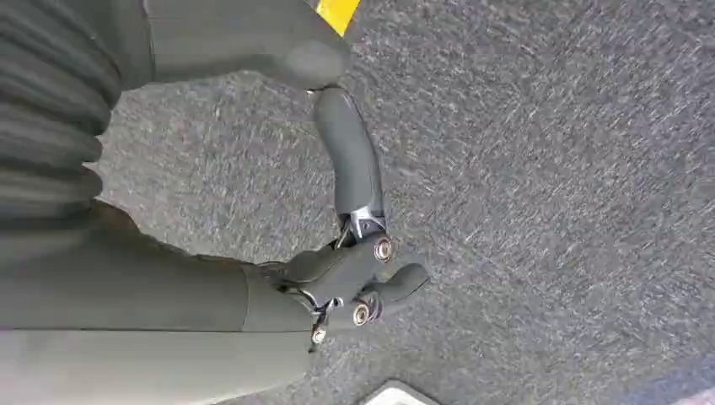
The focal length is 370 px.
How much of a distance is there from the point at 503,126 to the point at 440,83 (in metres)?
0.123

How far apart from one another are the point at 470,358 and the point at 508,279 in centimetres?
23.8

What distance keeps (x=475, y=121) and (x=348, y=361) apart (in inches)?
26.19

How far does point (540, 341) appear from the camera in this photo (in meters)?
0.755

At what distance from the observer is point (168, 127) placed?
728mm

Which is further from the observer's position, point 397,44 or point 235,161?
point 235,161

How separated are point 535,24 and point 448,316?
1.871ft

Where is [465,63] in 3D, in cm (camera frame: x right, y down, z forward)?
(16.3, -21.4, 55.0)

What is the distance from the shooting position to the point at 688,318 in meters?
0.651

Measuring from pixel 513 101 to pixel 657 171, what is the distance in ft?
0.812

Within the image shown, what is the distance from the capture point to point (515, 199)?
633 millimetres

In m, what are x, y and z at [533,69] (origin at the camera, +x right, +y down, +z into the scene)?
(0.258, -0.199, 0.533)

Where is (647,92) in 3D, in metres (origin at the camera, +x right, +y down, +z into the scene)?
(0.412, -0.160, 0.513)

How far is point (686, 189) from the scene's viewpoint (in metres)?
0.558

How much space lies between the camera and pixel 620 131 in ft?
1.784

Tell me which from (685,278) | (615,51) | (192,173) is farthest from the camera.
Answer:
(192,173)

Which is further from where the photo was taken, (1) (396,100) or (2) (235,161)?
(2) (235,161)

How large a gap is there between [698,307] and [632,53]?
0.470 m

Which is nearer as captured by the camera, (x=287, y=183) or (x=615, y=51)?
(x=615, y=51)

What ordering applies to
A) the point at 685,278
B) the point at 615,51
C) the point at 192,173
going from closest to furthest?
the point at 615,51, the point at 685,278, the point at 192,173

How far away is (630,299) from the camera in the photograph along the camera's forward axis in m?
0.664

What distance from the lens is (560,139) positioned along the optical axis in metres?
0.570

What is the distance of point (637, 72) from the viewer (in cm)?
50.4
